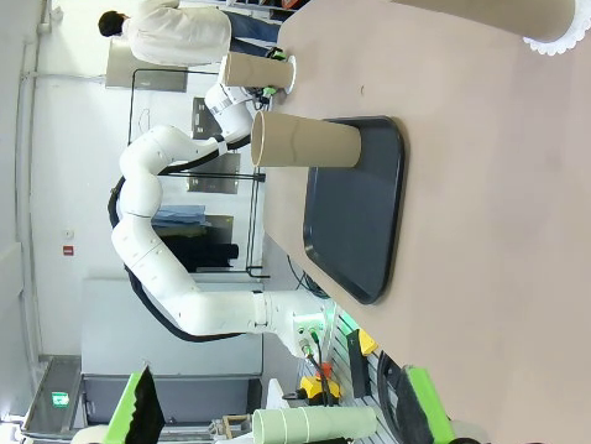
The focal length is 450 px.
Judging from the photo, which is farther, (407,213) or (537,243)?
(407,213)

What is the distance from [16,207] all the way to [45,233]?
16.44 inches

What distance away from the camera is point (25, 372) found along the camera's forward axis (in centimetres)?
386.2

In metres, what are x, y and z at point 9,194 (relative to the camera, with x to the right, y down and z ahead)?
(-2.555, -0.285, 3.459)

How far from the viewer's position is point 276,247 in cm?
427.7

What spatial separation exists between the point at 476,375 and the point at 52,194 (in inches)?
171.52

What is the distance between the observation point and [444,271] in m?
0.477

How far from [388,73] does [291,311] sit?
0.689 meters

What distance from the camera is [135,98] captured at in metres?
4.041

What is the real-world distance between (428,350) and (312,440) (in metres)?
0.440

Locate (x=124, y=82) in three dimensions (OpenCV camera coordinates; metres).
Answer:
(-1.627, -1.368, 3.975)

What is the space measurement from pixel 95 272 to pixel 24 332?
39.34 inches

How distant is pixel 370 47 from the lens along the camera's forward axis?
659mm

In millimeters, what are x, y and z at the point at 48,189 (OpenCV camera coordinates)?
(-2383, -346, 3904)

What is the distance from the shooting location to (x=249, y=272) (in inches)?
182.24

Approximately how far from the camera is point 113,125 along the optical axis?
401.5cm

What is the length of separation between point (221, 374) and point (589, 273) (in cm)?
469.4

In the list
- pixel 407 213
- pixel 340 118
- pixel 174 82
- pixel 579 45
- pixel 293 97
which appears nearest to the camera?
pixel 579 45

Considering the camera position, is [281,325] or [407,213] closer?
[407,213]

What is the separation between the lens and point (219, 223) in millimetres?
4482

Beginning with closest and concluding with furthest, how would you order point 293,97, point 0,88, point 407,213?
point 407,213 → point 293,97 → point 0,88

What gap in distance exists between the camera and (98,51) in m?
3.872

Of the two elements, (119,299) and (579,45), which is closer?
(579,45)
